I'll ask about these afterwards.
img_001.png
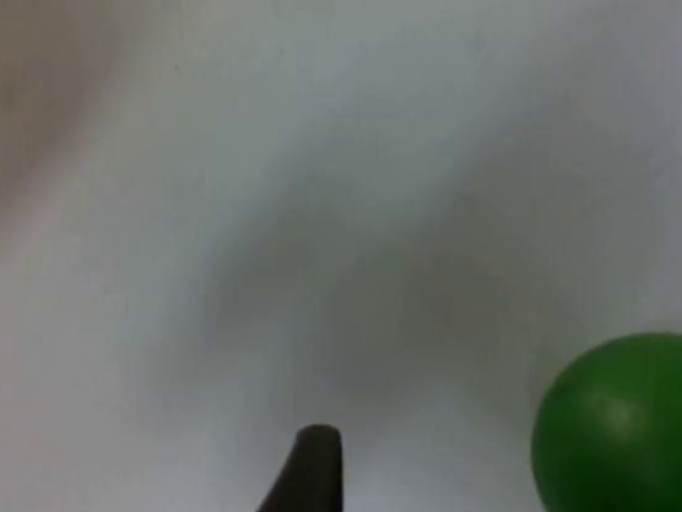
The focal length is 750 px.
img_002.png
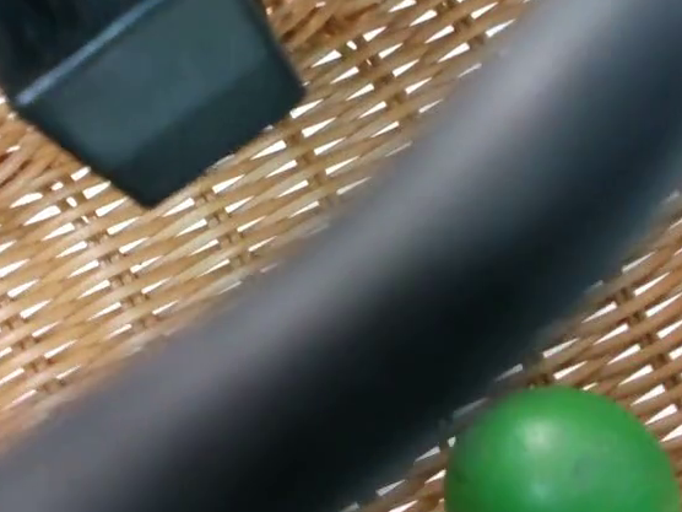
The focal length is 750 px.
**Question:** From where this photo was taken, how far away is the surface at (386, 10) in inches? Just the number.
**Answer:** 10.4

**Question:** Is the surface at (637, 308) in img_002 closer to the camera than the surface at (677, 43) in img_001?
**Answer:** nope

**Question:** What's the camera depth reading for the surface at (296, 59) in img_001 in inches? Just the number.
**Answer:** 5.8

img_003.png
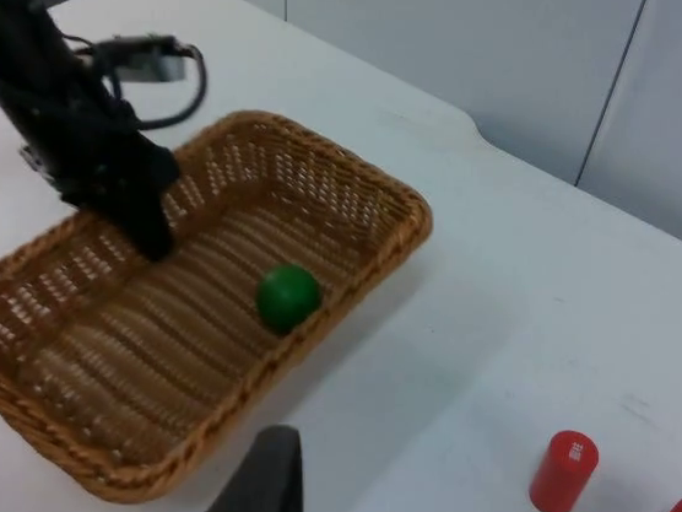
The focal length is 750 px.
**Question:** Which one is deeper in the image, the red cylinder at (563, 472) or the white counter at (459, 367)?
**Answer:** white counter

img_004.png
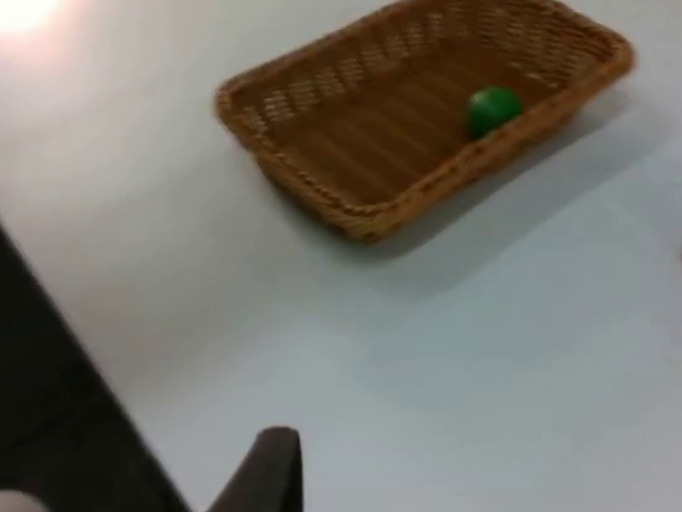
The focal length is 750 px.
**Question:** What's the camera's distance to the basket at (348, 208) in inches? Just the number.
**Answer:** 19.0

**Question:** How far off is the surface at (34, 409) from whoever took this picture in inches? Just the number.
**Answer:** 53.2

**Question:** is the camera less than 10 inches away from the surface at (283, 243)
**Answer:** nope

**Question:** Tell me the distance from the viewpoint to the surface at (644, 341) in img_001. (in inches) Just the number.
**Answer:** 5.4

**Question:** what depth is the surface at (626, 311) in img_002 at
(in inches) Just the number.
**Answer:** 9.6

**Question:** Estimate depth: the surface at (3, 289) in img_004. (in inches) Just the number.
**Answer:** 61.4

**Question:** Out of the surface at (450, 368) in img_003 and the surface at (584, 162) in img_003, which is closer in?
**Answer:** surface at (450, 368) in img_003

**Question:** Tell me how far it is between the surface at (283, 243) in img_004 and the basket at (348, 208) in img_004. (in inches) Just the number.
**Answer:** 3.3

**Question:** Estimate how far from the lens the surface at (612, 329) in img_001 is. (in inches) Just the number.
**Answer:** 5.9

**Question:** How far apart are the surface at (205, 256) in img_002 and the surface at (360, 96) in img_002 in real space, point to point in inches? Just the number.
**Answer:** 3.0

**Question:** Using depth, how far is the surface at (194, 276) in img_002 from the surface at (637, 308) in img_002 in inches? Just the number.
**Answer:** 5.8

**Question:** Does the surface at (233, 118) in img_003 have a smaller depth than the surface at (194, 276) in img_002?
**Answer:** nope

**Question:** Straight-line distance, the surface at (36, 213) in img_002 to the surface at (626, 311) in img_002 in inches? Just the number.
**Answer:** 7.9

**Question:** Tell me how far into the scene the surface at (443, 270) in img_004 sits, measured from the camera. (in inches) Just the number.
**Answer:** 20.6

